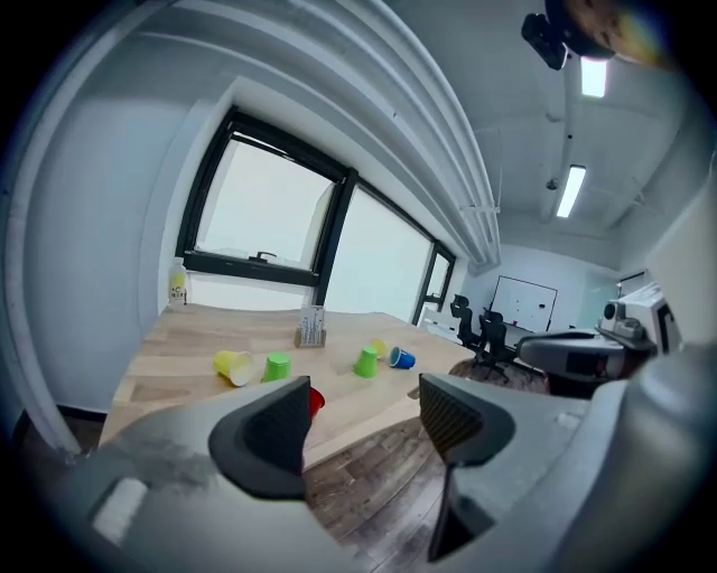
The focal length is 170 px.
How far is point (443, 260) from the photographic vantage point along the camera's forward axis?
273.3 centimetres

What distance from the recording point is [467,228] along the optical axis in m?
2.020

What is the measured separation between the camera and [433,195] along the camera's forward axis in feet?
4.821

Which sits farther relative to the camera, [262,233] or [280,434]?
[262,233]

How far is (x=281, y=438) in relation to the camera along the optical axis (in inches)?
2.32

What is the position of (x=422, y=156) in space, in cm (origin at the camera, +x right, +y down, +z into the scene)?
(44.8, -101.8, 103.3)

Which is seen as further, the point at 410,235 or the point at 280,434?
the point at 410,235

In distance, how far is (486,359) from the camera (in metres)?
2.155

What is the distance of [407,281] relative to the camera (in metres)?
2.123

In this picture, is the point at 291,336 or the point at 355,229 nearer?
the point at 291,336

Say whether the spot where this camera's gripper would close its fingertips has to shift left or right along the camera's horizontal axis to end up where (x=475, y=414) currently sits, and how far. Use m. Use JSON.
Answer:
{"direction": "right", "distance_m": 0.029}

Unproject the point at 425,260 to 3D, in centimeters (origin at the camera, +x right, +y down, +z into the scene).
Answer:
(88.5, -44.5, 231.8)

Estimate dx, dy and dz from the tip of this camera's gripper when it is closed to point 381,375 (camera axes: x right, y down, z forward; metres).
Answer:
(0.049, 0.207, 0.380)

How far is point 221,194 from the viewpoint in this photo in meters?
0.721

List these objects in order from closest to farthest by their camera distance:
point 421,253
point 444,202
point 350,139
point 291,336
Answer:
point 291,336, point 350,139, point 444,202, point 421,253

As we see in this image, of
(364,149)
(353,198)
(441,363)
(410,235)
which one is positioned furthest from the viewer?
(410,235)

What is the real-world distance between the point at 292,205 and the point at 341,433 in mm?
1218

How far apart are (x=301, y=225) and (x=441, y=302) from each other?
2817mm

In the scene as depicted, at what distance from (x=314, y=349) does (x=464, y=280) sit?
3184mm

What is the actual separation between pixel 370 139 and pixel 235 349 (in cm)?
130.3

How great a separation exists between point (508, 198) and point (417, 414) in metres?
4.068

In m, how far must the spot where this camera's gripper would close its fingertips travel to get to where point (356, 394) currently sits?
0.337

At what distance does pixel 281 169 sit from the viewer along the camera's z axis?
2.917 feet

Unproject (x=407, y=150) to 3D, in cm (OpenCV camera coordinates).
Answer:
(33.1, -106.0, 103.4)

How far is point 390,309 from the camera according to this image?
2.010 meters

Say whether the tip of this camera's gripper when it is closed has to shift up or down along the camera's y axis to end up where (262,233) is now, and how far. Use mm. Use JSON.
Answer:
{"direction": "up", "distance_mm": 423}

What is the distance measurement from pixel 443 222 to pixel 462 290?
179.8 centimetres
